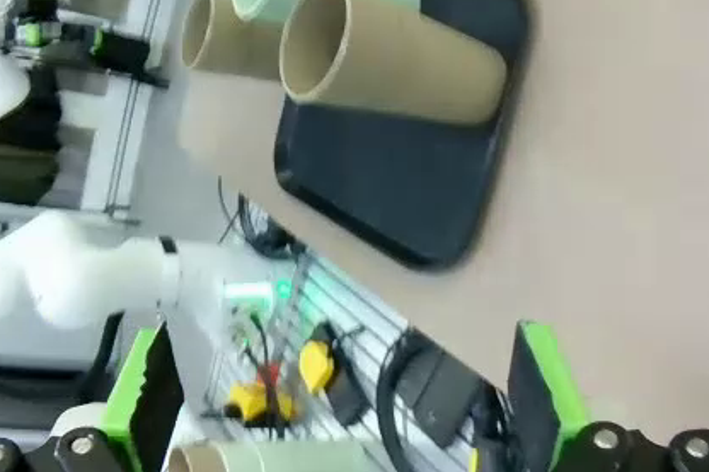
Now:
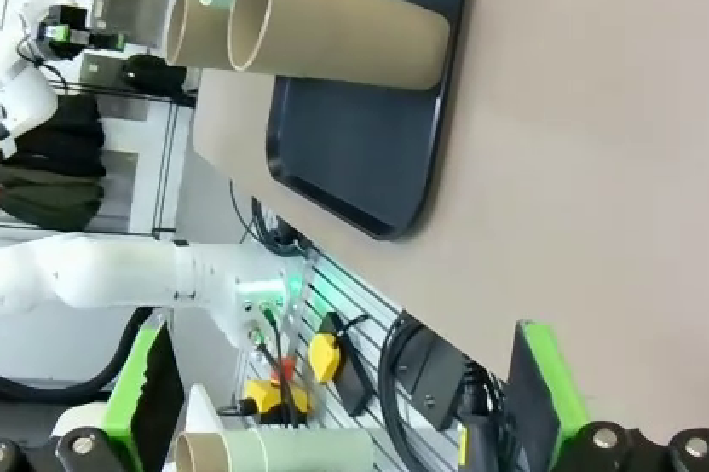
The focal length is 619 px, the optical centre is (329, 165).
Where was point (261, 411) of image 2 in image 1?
[246, 416]
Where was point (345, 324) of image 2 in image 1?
[339, 334]
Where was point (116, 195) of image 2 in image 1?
[71, 169]
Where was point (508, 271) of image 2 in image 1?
[558, 316]
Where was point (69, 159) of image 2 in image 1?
[24, 132]
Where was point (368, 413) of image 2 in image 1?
[362, 423]
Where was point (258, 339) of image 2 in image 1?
[243, 343]
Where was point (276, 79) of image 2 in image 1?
hidden
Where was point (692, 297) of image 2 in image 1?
out of view
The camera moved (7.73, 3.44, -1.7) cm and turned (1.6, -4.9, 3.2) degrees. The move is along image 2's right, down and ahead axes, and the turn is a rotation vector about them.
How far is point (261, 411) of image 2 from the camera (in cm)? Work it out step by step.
Match in image 1: (246, 416)
Lens distortion: too large to triangulate
Depth ~ 90.5 cm
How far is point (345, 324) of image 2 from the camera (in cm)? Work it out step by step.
Match in image 1: (339, 334)
Lens distortion: small
With the camera's turn undone = (339, 334) rotated by (-1.6, 4.9, -3.2) degrees = (402, 351)
Parallax in x = 402 - 345 = 57 px
Pixels from centre = 402 - 329 = 73 px
Depth = (focal length * move right - pixels from centre * move ahead) / parallax = (619 * 7.73 - 73 * (-1.7)) / 57 = (4784.87 - (-124.1)) / 57 = 4908.97 / 57 = 86.1 cm
